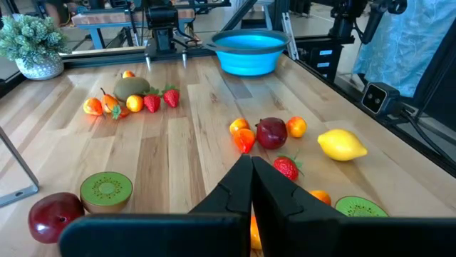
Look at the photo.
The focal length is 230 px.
- gripper-frame in-plane TCP move to the perforated grey metal stand @ x=21, y=193: left: 10.8 inches and down: 4.7 inches
- the perforated grey metal stand @ x=21, y=193 forward offset from the jaw tips along the gripper's axis: 5.8 inches
- remaining TCP advance to the orange fruit @ x=296, y=125: 9.8 inches
- side shift to align with the orange fruit @ x=296, y=125: right: 3.8 inches
